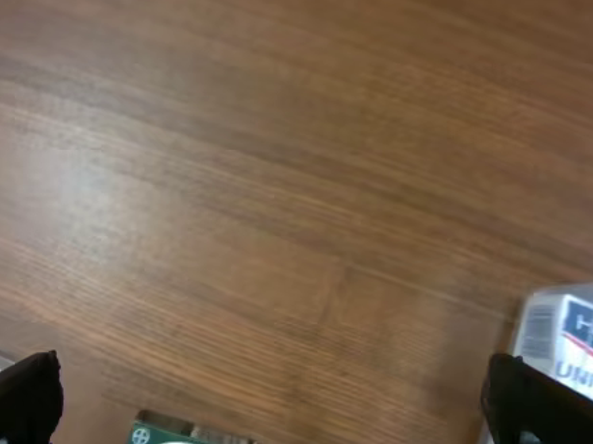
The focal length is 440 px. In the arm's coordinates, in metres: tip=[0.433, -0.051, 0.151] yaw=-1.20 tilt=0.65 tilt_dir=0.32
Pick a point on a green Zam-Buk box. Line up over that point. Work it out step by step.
Green Zam-Buk box: at (168, 440)
Spot straight below the gripper: (263, 332)
Error right in the picture ≈ -0.046 m
Error up in the picture ≈ -0.051 m
Picture right, in the arm's axes = (cos(yaw), sin(yaw)) = (cos(-1.20), sin(-1.20)) = (0.362, -0.932)
Picture up, in the arm's axes = (-sin(yaw), cos(yaw)) = (0.932, 0.362)
Move = error right * picture right + error up * picture up = -0.046 * (0.362, -0.932) + (-0.051) * (0.932, 0.362) = (-0.064, 0.024) m
Target = tip + move = (0.433, -0.051) + (-0.064, 0.024) = (0.369, -0.027) m
Length of the move = sqrt((-0.064)^2 + 0.024^2) = 0.068 m
Already lined up (within 0.02 m)? 0.068 >= 0.02, so no
